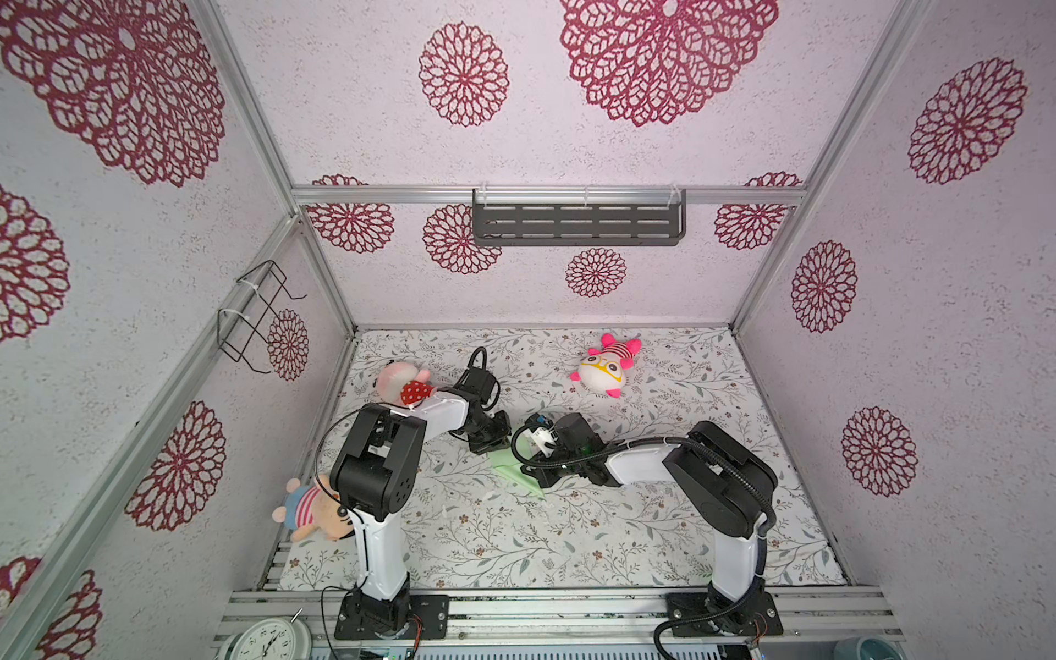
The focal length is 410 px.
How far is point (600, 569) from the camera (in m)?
0.812
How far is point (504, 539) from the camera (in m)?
0.851
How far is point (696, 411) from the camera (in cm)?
105.0
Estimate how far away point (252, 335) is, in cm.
77.3
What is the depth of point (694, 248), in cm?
109.0
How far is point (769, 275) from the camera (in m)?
1.114
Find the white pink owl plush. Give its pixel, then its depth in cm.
(603, 371), 102.8 cm
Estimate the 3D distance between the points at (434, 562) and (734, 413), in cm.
80.0
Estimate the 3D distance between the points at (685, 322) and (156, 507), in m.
1.298
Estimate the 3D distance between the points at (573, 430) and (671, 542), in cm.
33.2
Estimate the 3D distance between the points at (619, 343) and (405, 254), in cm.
62.4
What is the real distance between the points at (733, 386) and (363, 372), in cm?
101.2
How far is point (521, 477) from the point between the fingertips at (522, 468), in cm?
2.2
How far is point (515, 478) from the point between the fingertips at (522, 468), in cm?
2.9
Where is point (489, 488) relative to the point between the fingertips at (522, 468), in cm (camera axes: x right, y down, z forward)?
-7.5, 3.8, -1.9
